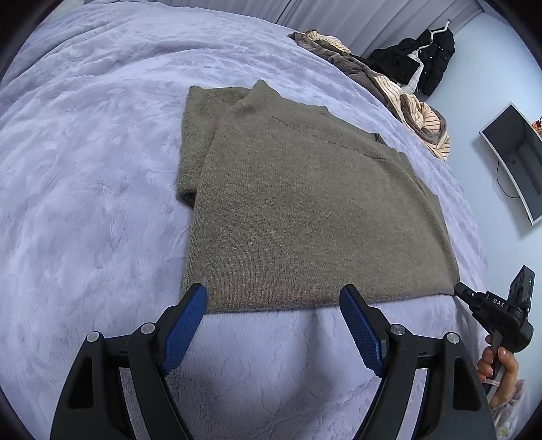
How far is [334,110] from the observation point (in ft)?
1.042

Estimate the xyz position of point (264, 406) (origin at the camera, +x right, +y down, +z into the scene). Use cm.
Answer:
(-0.5, 10.7, 9.5)

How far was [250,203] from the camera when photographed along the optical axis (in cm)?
15.7

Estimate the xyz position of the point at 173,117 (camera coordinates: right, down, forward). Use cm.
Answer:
(-10.4, -11.9, 17.9)

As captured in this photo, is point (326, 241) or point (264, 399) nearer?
point (264, 399)

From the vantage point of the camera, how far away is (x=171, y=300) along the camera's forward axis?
110mm

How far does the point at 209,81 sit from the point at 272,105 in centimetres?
9.7

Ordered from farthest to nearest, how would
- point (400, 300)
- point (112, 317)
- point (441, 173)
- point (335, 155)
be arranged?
point (441, 173)
point (335, 155)
point (400, 300)
point (112, 317)

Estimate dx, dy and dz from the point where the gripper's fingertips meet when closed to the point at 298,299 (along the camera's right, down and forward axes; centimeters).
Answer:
(1.7, 1.1, 0.2)

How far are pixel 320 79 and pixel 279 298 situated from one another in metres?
0.460

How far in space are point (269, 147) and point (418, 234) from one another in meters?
0.219

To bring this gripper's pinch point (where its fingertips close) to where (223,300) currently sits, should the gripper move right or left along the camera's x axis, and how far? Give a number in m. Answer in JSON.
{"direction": "left", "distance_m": 0.028}

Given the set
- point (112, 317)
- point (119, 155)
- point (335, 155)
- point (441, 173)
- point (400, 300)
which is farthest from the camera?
point (441, 173)

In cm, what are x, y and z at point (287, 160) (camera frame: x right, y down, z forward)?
(1.4, -6.7, 19.0)

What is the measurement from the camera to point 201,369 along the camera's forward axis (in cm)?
9.5

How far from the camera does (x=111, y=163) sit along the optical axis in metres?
0.130

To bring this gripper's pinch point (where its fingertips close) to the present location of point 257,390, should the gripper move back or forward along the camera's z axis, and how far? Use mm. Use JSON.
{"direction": "back", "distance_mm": 31}

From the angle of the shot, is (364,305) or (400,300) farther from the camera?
(400,300)

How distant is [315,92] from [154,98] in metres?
0.292

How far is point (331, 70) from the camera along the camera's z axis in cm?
45.1

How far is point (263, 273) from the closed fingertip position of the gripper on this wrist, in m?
0.010

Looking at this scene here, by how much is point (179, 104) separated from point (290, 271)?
0.700 feet

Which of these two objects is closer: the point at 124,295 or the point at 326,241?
the point at 124,295

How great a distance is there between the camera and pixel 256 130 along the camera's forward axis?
0.666 ft

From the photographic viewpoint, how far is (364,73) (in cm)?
51.4

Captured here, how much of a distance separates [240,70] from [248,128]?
0.166m

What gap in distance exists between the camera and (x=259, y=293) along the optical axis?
0.126 m
